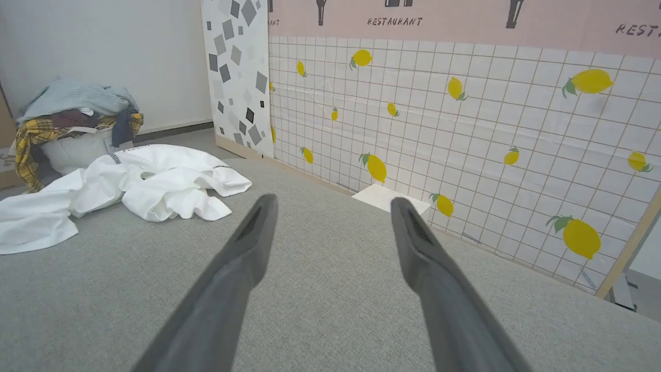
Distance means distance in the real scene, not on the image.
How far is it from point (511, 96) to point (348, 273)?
0.657 meters

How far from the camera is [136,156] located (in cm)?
45.9

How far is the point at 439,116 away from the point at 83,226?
843mm

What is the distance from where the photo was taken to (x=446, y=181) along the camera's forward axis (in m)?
0.875

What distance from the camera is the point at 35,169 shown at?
112.9cm

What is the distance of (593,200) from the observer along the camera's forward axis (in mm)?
657

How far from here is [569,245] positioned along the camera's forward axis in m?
0.718

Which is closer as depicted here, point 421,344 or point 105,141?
point 421,344

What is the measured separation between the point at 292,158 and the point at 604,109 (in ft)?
3.447

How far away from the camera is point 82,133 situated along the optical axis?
1.132 meters

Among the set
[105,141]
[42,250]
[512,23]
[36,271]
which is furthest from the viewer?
[105,141]

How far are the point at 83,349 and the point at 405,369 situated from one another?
26.9 centimetres

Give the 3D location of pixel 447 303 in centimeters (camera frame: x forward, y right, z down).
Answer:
(6.9, 2.8, 2.8)

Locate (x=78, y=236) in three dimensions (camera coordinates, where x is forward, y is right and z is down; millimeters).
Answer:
(360, -337, 68)

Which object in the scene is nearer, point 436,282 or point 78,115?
point 436,282

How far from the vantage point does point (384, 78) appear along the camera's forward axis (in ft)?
2.935

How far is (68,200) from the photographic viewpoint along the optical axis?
1.207 ft

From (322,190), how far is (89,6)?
5.516 feet

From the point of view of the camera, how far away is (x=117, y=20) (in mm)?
1395

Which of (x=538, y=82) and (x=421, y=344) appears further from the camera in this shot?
(x=538, y=82)

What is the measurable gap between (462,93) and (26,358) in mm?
917

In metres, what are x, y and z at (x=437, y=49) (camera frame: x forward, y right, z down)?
(0.770, 0.294, -0.374)

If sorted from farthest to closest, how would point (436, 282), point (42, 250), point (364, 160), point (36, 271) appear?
1. point (364, 160)
2. point (42, 250)
3. point (36, 271)
4. point (436, 282)
